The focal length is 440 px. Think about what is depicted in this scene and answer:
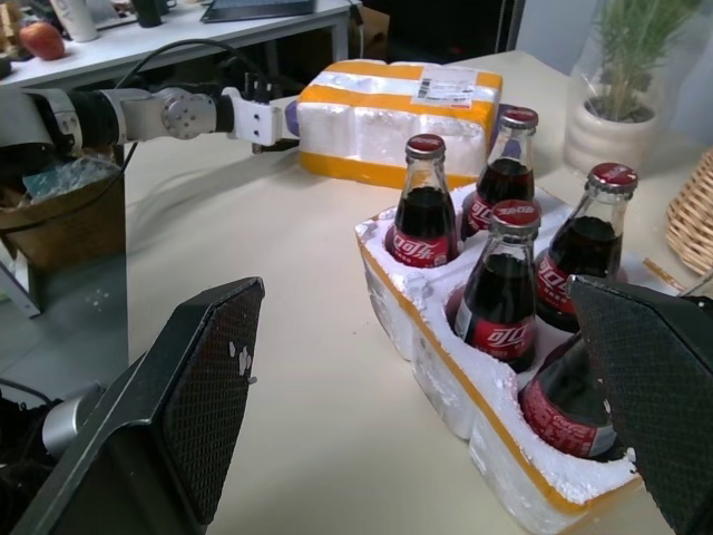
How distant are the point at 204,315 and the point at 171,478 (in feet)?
0.083

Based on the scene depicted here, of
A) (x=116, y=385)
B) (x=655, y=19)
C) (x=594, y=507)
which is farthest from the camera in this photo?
(x=655, y=19)

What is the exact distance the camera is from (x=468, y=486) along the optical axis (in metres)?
0.309

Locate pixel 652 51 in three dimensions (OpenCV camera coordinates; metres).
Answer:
(0.324, -0.234, 0.469)

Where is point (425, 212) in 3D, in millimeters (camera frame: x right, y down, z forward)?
(53, -40, 320)

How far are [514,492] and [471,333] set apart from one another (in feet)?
0.321

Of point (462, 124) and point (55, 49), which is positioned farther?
point (55, 49)

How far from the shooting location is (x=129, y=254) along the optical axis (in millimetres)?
502

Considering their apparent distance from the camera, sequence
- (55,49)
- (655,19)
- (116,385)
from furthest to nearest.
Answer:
1. (55,49)
2. (655,19)
3. (116,385)

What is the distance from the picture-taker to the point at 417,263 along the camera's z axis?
13.37 inches

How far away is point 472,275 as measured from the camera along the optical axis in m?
0.279

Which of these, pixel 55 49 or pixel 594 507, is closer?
pixel 594 507

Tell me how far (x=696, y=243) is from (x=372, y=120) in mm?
361

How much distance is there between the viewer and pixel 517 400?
10.12 inches

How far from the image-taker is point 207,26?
112.0 centimetres

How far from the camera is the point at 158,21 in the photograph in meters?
1.146

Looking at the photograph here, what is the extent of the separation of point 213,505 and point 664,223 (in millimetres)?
591

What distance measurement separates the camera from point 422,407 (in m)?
0.353

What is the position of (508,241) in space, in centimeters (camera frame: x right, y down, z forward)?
(8.7, -1.5, 24.4)

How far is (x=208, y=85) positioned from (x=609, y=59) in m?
0.477

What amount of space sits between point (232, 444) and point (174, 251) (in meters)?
0.462

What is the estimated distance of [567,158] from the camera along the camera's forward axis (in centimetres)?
58.4
